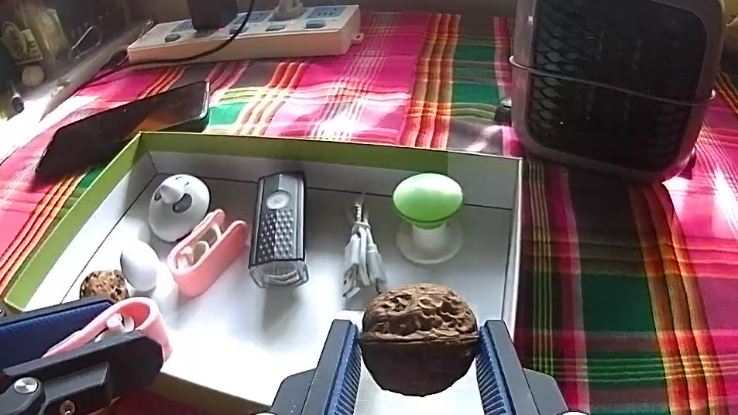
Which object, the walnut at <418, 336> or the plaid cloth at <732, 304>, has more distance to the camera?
The plaid cloth
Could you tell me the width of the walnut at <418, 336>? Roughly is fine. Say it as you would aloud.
One inch
